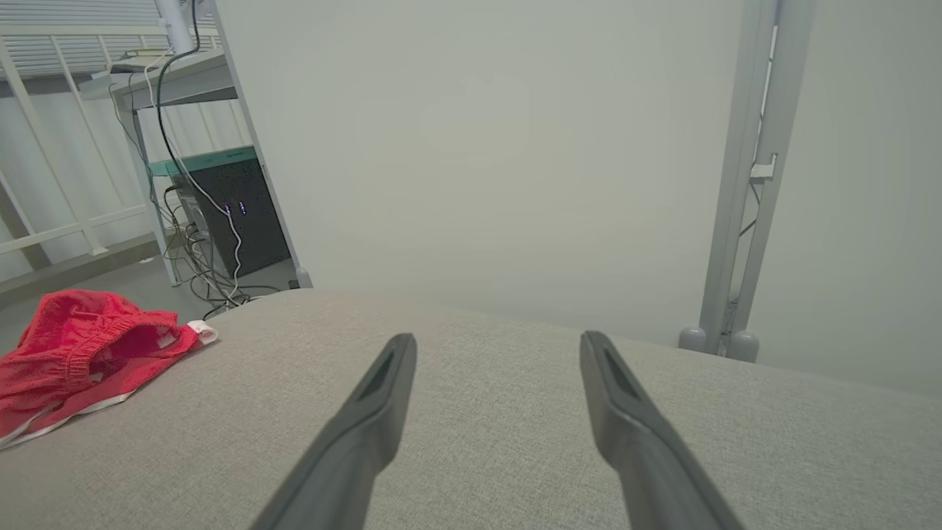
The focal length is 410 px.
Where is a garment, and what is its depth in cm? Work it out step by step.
Pixel: (81, 353)
Edges: (60, 291), (108, 406)
Size in pixels = √((108 − 60)² + (406 − 291)²) = 125 px
Actual size ≈ 12.0 cm
Distance = focal length × actual size / size in pixels = 410 × 12.0 / 125 = 39.4 cm
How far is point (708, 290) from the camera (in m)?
0.616
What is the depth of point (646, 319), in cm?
68.2
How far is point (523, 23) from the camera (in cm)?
57.2
